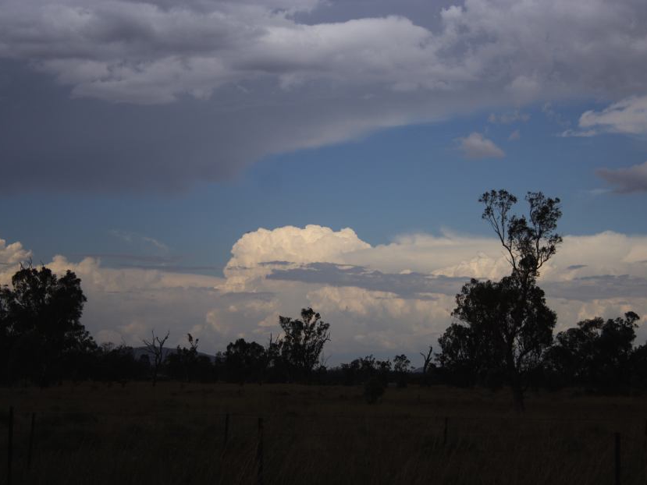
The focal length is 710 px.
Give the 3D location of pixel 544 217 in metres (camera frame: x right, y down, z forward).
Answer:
(13.89, -1.54, 45.00)

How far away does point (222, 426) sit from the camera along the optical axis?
23.5 meters

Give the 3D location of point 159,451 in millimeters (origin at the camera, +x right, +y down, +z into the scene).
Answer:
(-3490, 4464, 15219)

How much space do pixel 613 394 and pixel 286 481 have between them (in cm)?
6668

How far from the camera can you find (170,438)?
1905 centimetres

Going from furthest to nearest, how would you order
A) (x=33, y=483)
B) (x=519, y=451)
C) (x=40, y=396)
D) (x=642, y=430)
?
1. (x=40, y=396)
2. (x=642, y=430)
3. (x=519, y=451)
4. (x=33, y=483)

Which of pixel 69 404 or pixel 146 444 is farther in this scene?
pixel 69 404

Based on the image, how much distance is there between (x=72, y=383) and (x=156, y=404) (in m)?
37.7

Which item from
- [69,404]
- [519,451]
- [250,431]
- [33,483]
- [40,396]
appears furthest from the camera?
[40,396]

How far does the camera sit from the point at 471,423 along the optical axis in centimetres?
2756

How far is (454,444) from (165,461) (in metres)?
8.51

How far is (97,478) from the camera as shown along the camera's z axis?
38.2ft

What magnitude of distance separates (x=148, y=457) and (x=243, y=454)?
6.99 ft

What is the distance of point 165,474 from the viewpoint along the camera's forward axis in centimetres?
1202

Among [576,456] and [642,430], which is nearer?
[576,456]

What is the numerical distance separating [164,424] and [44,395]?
24.9 metres

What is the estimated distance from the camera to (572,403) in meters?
51.9

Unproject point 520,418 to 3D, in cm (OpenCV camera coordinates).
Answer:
(901, 803, 3264)

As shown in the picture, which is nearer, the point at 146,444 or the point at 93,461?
the point at 93,461

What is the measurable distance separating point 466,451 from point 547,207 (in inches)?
1210

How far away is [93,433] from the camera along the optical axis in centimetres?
2000

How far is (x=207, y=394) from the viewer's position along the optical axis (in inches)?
2060

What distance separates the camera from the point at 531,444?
18136 millimetres
